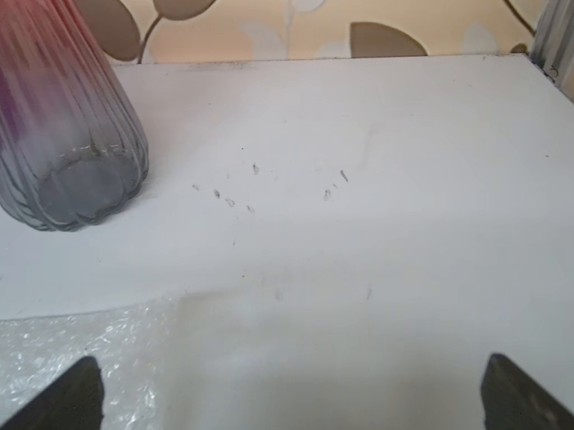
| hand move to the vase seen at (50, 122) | Left 14.1 cm, up 0.8 cm, forward 15.1 cm |
